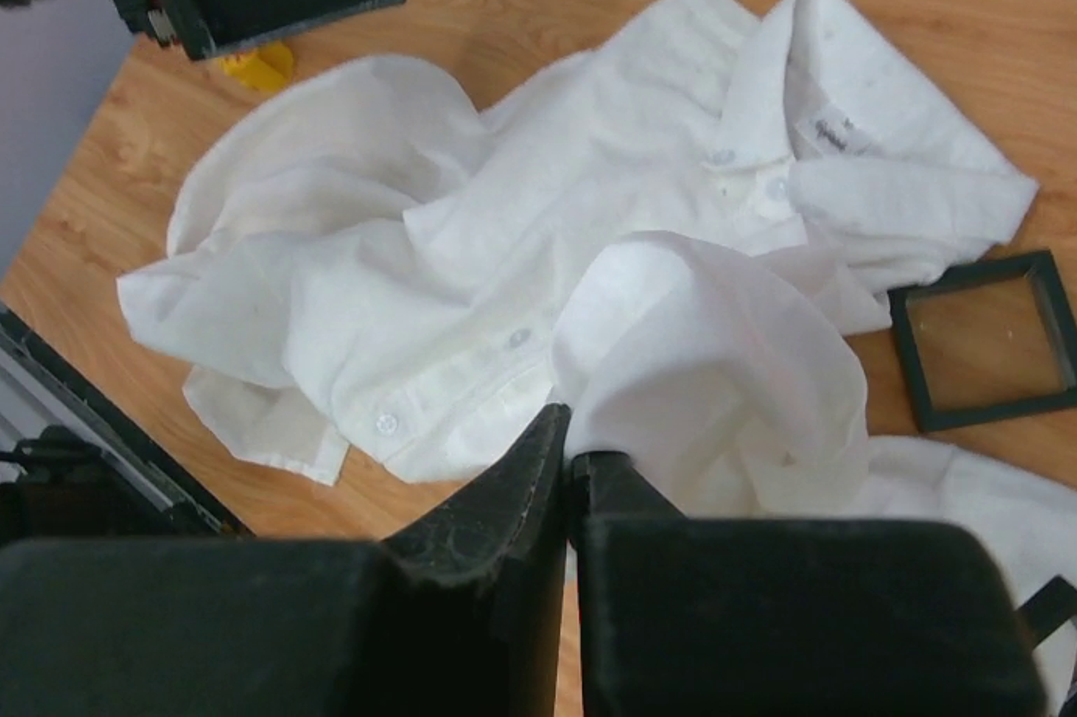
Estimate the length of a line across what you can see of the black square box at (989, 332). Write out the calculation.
Actual size ~ 6.9 cm
Endpoints: (973, 264), (1009, 418)
Size in the image = sqrt((1009 - 973)**2 + (418 - 264)**2) = 158 px
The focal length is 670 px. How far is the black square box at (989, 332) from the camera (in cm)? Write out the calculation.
Depth = focal length * actual size / size in the image = 670 * 6.9 / 158 = 29.3 cm
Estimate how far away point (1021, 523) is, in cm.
26.2
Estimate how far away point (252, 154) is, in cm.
44.5
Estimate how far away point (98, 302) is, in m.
0.53
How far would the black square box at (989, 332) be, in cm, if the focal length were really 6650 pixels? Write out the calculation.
Depth = focal length * actual size / size in the image = 6650 * 6.9 / 158 = 290.4 cm
